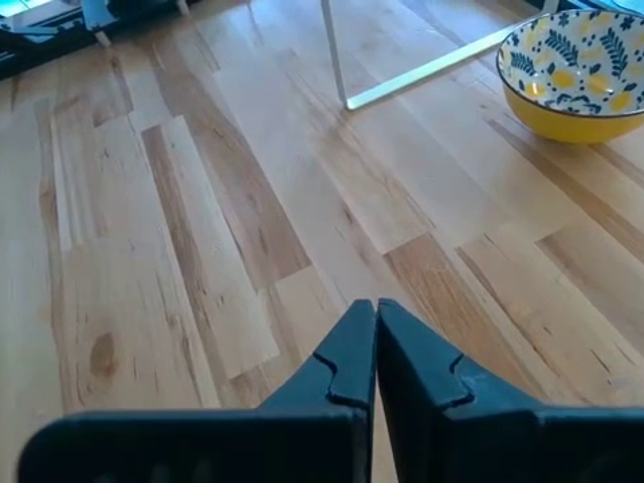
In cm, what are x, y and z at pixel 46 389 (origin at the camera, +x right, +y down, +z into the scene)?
(-18.0, 9.7, 28.9)

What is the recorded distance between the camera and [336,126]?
381 mm

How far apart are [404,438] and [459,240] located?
0.232 m

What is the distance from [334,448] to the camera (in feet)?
0.114

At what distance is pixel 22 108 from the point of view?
0.499 m

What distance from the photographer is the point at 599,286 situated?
0.835ft

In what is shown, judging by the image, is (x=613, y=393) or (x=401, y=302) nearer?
(x=613, y=393)

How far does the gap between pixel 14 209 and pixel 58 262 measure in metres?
0.094

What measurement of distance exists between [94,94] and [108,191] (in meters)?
0.165

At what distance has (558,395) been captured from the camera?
226 mm

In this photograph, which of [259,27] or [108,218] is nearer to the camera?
[108,218]

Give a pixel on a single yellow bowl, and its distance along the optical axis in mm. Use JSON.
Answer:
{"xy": [592, 71], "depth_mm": 329}

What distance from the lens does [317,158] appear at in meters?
0.363

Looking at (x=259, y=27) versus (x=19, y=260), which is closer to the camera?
(x=19, y=260)

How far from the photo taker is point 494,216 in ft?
0.974

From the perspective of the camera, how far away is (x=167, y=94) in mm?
461

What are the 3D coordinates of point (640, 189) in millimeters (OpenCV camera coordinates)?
(217, -35, 286)

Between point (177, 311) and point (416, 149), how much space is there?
218mm
